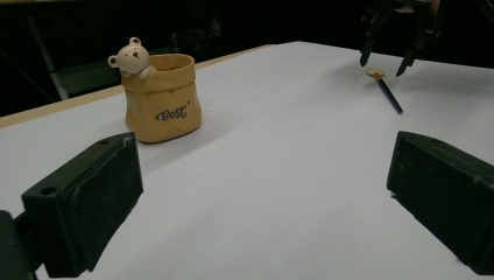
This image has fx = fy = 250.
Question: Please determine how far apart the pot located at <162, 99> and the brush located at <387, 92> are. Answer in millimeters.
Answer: ~314 mm

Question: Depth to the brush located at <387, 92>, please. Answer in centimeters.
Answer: ~36.9 cm

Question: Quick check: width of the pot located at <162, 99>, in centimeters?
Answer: ~6.9 cm

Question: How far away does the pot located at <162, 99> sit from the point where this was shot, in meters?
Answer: ~0.252 m

